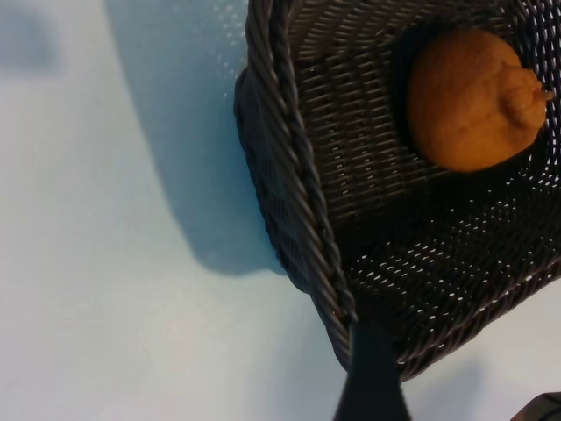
[request] What distance is there between the surface at (x=15, y=335) and the basket near (x=299, y=210) in millimetres? Tell me briefly.
[reply] About 174 mm apart.
[request] Let me know the depth of the basket near (x=299, y=210). Give it in millimetres. Answer in a sentence.
[reply] It's about 216 mm away.
[request] Please report the distance between the lens and the surface at (x=59, y=166). Give it in millimetres. Tell me briefly.
[reply] 251 mm.
[request] Depth check: is the orange near (x=471, y=99) in front of the surface at (x=289, y=68) from the camera's point of view?
[reply] No.
[request] What's the length of the vector from the surface at (x=521, y=213) to the orange near (x=471, y=99) in millimetres? Tell me briefly.
[reply] approx 113 mm
